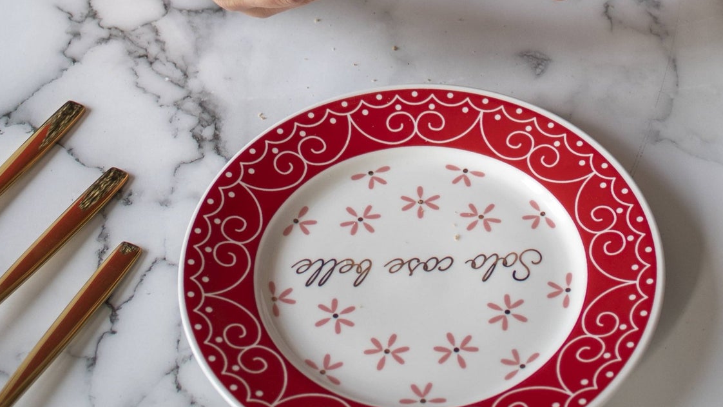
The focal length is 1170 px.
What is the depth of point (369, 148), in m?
0.546
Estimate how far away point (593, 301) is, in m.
0.486
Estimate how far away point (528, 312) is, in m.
0.486
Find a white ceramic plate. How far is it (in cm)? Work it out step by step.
Location: (418, 280)
Opposite edges: (183, 291), (660, 269)
Apparent span = √((660 - 183)² + (291 - 269)²) = 478 px
Real span ≈ 20.3 cm
Depth = focal length × real span / apparent span = 1170 × 20.3 / 478 = 49.7 cm
